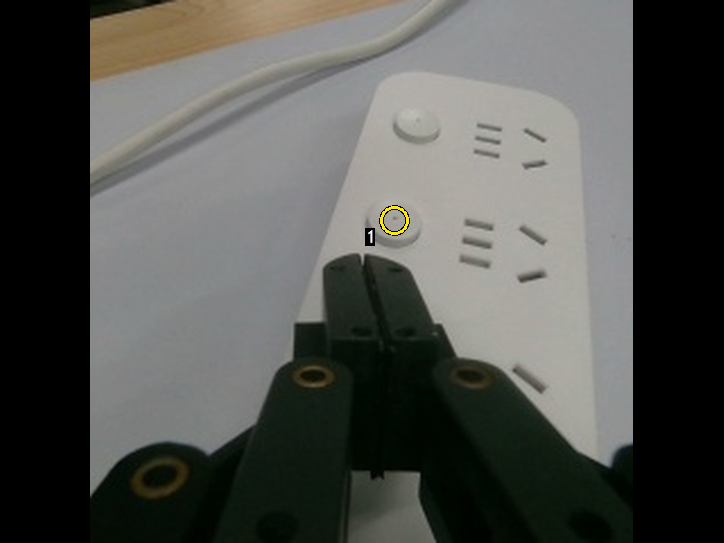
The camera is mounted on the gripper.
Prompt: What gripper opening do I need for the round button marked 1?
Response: about 0.6in

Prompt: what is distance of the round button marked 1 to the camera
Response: about 5.1in

